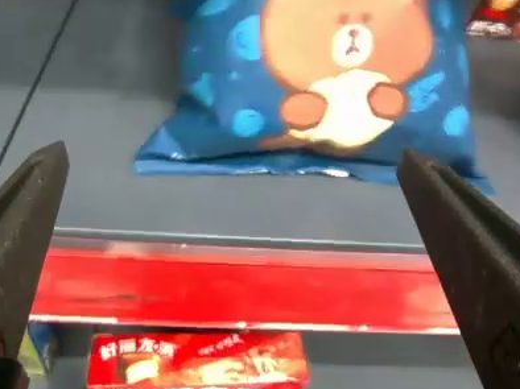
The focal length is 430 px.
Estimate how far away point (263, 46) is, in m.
0.214
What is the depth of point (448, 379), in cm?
61.8
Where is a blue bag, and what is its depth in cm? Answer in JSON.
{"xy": [326, 13], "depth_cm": 20.6}
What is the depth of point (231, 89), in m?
0.222
